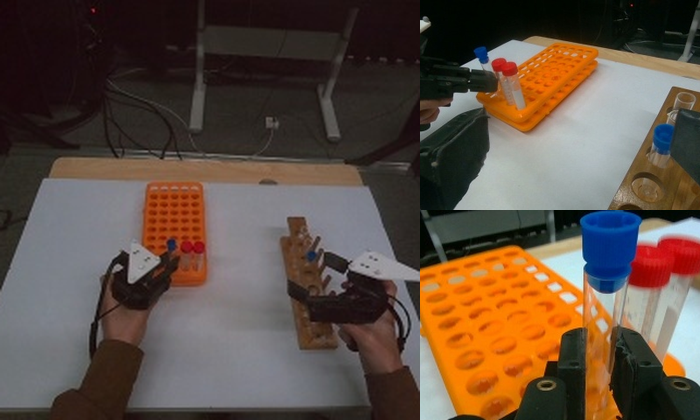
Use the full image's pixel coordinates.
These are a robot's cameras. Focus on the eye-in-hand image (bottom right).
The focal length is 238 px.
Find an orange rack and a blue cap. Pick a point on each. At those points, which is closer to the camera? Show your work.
Orange rack: at (481, 334), depth ≈ 16.7 cm
Blue cap: at (608, 259), depth ≈ 5.8 cm
Comparison: 5.8 < 16.7
Answer: blue cap
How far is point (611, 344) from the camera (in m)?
0.078
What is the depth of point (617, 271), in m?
0.061
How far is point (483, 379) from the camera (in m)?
0.139
